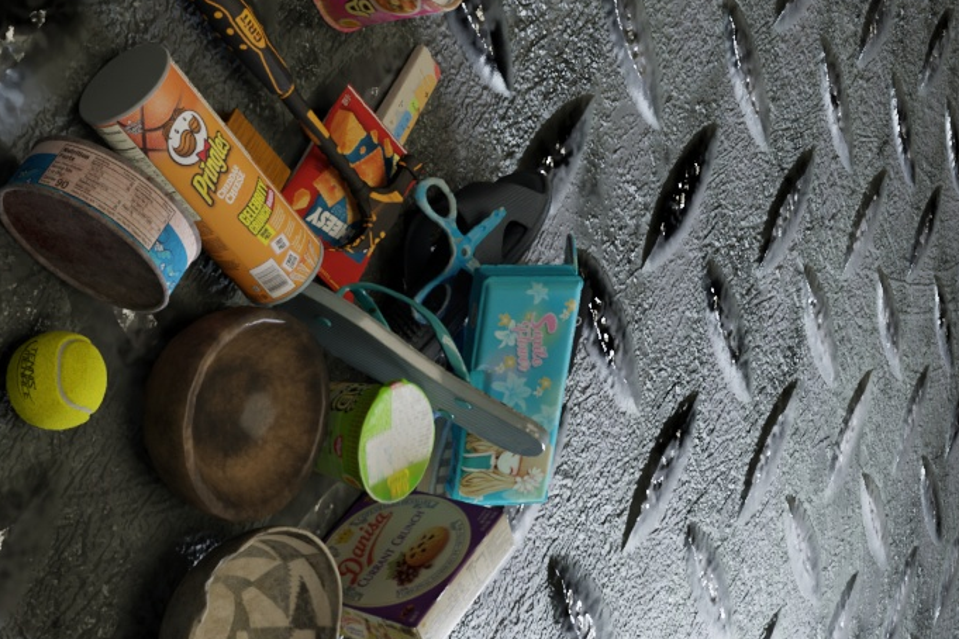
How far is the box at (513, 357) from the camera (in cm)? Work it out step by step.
Opposite edges: (568, 240), (529, 505)
Actual span across the line of sight ≈ 24.0 cm
Span in pixels = √((568 − 529)² + (505 − 240)²) = 268 px
Focal length ≈ 1290 px
Depth = focal length × actual span ÷ span in pixels = 1290 × 24.0 ÷ 268 = 115.5 cm
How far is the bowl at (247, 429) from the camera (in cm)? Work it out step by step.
Opposite edges: (234, 306), (234, 523)
Actual span across the line of sight ≈ 16.6 cm
Span in pixels = 523 − 306 = 217 px
Depth = focal length × actual span ÷ span in pixels = 1290 × 16.6 ÷ 217 = 98.7 cm
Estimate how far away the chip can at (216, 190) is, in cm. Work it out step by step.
Opposite edges: (105, 65), (306, 285)
Actual span across the line of sight ≈ 22.1 cm
Span in pixels = √((306 − 105)² + (285 − 65)²) = 298 px
Depth = focal length × actual span ÷ span in pixels = 1290 × 22.1 ÷ 298 = 95.7 cm
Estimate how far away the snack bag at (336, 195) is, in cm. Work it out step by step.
Opposite edges: (397, 140), (317, 278)
Actual span across the line of sight ≈ 13.7 cm
Span in pixels = √((397 − 317)² + (278 − 140)²) = 160 px
Depth = focal length × actual span ÷ span in pixels = 1290 × 13.7 ÷ 160 = 110.5 cm
